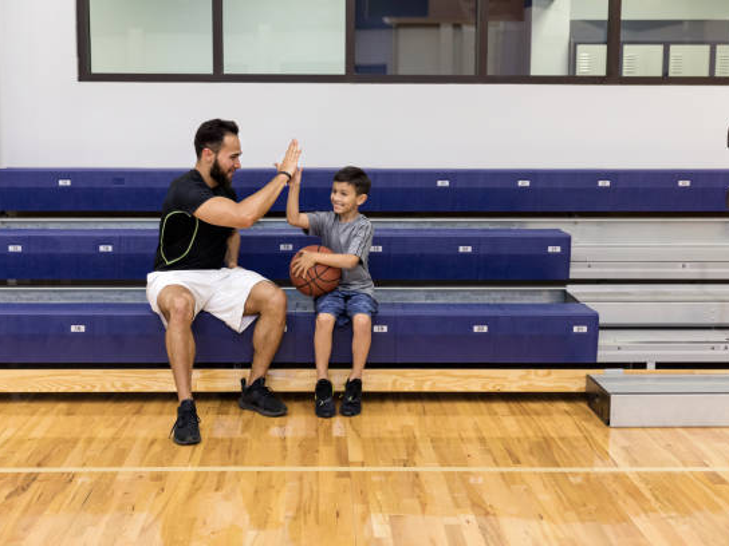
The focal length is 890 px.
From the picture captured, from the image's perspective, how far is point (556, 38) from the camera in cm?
513

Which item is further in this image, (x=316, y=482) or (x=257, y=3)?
(x=257, y=3)

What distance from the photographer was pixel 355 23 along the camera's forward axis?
5.07 metres

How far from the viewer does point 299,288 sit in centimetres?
355

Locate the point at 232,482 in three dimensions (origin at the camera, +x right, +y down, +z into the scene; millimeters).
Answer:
(-400, 635, 2706)

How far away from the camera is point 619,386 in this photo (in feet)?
11.2

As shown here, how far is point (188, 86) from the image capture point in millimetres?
4788

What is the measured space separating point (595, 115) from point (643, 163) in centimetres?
38

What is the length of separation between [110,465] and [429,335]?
1347 mm

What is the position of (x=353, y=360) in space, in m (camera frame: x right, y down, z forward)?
(-0.04, 0.34, 3.50)

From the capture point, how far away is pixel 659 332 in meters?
3.99

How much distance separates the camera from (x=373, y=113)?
483 centimetres

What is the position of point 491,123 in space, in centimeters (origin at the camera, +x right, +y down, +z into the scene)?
(69, -81, 487)

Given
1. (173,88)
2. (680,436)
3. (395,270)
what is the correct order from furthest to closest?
(173,88), (395,270), (680,436)

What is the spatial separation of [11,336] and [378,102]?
2.30m

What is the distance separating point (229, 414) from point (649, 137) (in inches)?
113

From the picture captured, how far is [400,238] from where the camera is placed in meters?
4.01

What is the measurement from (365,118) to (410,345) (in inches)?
66.7

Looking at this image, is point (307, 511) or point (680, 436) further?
point (680, 436)

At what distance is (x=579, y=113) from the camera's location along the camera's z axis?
4887 mm

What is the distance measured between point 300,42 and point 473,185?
4.23 feet

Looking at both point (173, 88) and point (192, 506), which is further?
point (173, 88)

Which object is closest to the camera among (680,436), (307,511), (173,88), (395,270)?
(307,511)
